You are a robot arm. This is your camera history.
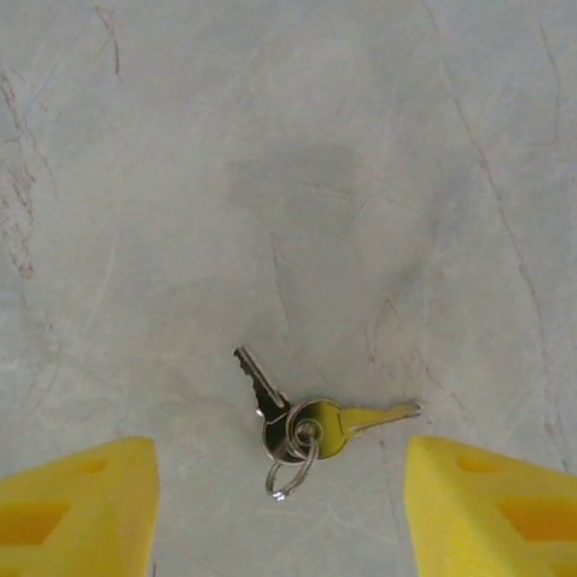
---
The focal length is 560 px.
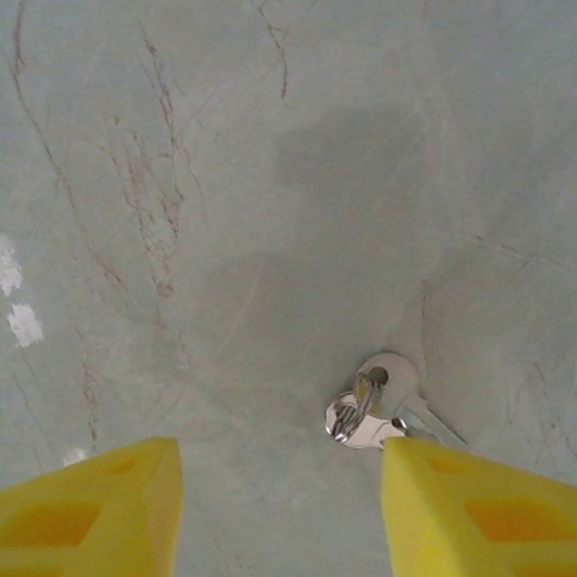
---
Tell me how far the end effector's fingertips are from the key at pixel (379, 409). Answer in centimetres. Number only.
3.7

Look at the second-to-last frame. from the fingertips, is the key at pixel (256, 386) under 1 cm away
no

